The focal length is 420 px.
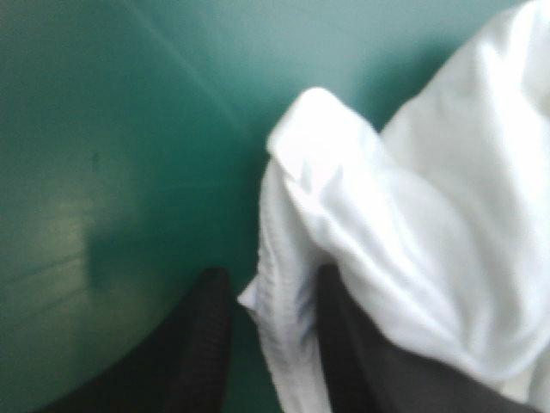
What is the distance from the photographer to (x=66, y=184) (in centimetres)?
10.8

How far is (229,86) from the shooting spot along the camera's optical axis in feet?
0.346

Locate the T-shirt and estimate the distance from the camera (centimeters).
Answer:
[430,216], 8.9 centimeters

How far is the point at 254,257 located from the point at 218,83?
0.046 metres

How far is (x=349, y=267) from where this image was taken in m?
0.086

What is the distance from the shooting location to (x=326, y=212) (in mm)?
87

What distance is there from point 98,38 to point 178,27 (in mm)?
19

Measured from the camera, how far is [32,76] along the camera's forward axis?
0.103 m

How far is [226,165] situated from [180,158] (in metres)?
0.012

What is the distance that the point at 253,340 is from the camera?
0.120 m

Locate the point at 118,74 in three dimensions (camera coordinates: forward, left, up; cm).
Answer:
(10.4, 3.7, 2.7)

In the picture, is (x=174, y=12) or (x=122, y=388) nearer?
(x=122, y=388)

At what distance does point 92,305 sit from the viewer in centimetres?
11.5

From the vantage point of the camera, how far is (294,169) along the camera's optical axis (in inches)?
3.44

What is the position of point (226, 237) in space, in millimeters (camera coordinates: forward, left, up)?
(113, 12, -14)

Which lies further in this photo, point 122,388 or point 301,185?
point 301,185

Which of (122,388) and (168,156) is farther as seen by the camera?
(168,156)

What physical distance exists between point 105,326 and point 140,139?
52 mm
